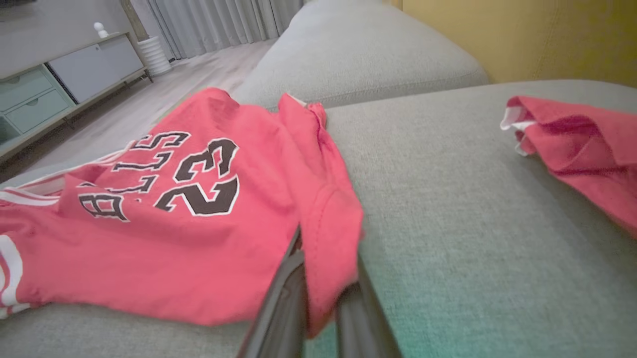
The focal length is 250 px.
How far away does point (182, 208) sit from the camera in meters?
0.193

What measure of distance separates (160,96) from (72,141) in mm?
719

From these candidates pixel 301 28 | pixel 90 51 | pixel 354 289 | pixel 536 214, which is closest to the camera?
pixel 354 289

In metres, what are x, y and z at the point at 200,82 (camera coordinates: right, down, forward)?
(-1.023, -1.005, 2.093)

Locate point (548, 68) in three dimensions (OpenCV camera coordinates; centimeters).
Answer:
(37.4, -21.2, 38.2)

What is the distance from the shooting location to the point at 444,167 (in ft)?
0.620

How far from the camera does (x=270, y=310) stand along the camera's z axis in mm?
62

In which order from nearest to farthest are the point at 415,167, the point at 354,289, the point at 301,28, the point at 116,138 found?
the point at 354,289
the point at 415,167
the point at 301,28
the point at 116,138

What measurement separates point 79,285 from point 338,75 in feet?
1.602

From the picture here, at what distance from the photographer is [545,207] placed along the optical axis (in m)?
0.149

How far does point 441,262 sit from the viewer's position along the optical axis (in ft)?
0.440

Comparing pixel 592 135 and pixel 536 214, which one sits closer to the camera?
pixel 592 135

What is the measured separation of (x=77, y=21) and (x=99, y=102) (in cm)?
70.5

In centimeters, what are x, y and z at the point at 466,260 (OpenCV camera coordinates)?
(8.0, 3.4, 13.3)

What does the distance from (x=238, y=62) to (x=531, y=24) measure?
253.4 cm

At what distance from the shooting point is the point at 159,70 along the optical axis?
2.691 metres

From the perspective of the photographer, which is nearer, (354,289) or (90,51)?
(354,289)

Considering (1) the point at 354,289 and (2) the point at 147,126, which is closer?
(1) the point at 354,289

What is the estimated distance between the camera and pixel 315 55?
1.847ft

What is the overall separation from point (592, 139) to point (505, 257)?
7.4 cm

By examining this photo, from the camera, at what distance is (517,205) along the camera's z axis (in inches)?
6.02

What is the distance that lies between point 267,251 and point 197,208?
0.267ft

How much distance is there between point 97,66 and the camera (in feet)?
6.268
